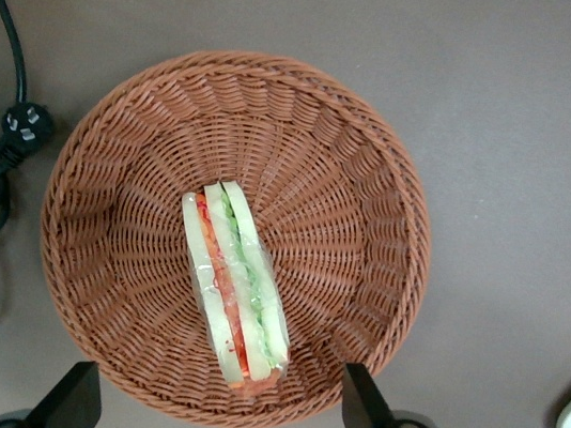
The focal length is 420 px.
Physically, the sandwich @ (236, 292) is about 151 mm in length.
